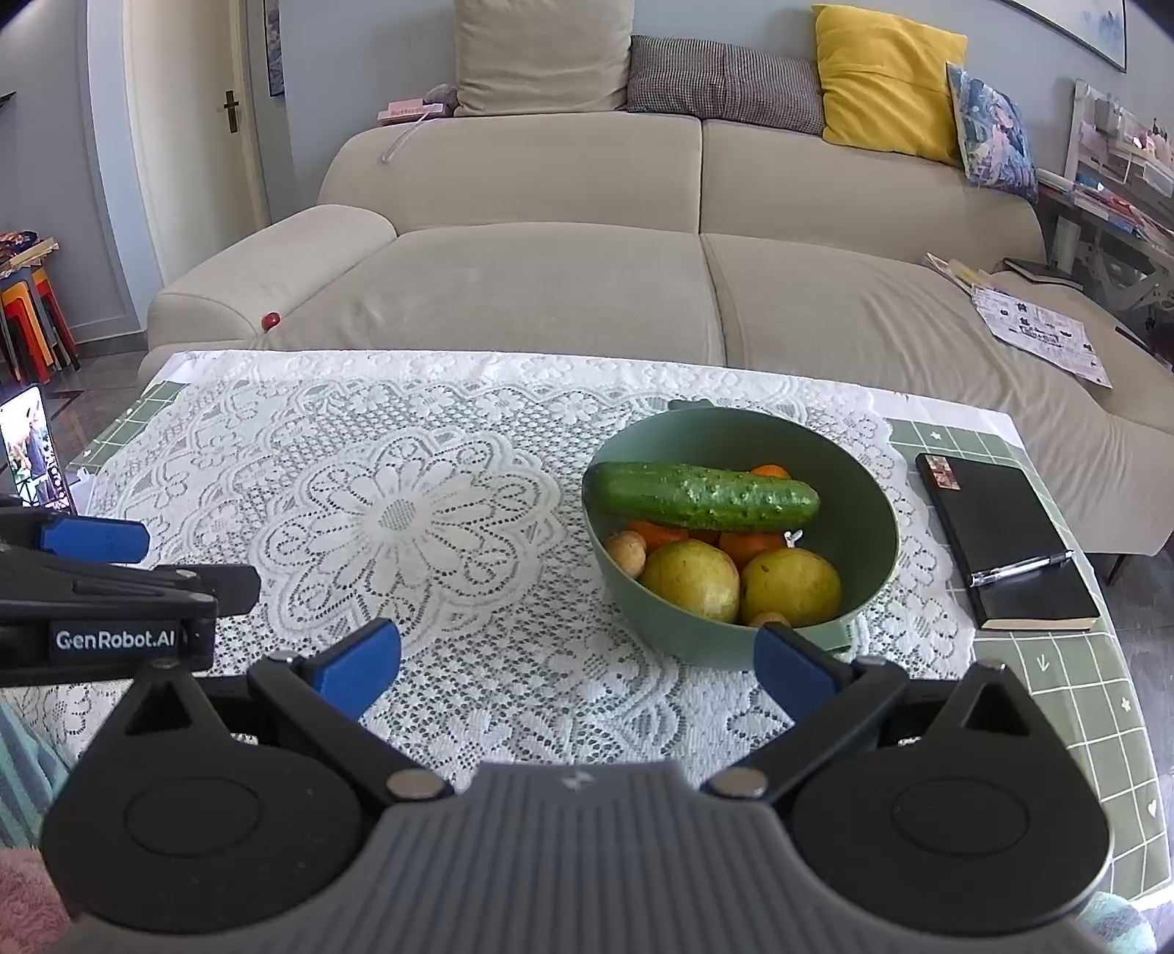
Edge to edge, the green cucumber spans 3.7 centimetres.
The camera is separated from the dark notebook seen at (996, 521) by 38.9 centimetres.
